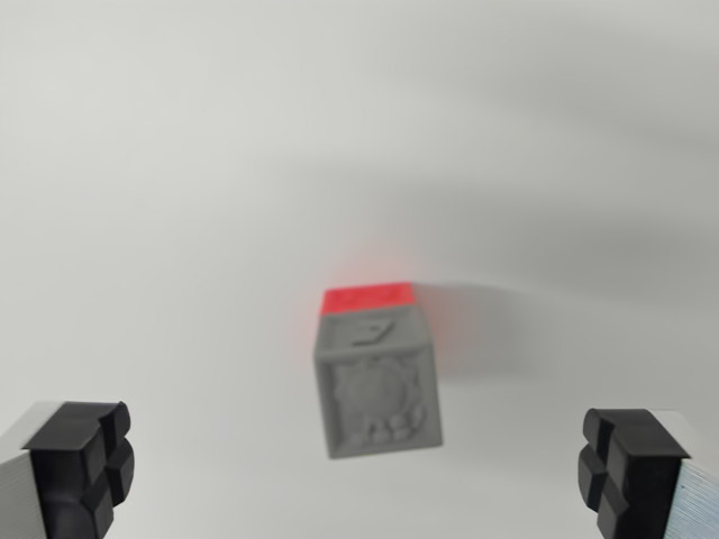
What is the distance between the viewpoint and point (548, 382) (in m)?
0.372

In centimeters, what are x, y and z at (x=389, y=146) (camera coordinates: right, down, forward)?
(1.3, -7.3, 33.3)

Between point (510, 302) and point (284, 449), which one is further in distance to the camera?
point (284, 449)

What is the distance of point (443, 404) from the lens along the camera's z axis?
0.375 metres

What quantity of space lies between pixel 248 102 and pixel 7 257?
0.577 ft

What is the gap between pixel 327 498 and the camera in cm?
39.3

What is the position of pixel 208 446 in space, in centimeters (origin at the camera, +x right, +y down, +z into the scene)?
(-10.6, 11.7, 38.2)

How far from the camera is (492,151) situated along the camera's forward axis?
33.4 cm

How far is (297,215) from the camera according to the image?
342 mm

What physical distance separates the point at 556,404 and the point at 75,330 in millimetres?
312

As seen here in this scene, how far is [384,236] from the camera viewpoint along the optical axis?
0.346 meters

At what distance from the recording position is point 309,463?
1.265 feet

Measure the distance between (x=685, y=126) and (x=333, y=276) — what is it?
22.4 centimetres

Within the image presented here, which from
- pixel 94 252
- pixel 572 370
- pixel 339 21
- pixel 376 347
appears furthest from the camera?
pixel 572 370

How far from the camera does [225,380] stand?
0.369m

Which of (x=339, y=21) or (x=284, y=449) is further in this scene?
(x=284, y=449)

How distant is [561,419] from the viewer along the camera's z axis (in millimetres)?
379

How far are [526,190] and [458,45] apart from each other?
92 mm

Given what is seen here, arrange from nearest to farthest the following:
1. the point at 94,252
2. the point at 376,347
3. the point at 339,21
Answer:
1. the point at 376,347
2. the point at 339,21
3. the point at 94,252

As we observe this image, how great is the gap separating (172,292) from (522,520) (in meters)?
0.283

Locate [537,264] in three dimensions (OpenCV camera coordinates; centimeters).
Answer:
(10.5, -0.4, 35.2)

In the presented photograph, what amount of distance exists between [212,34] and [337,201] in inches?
4.51
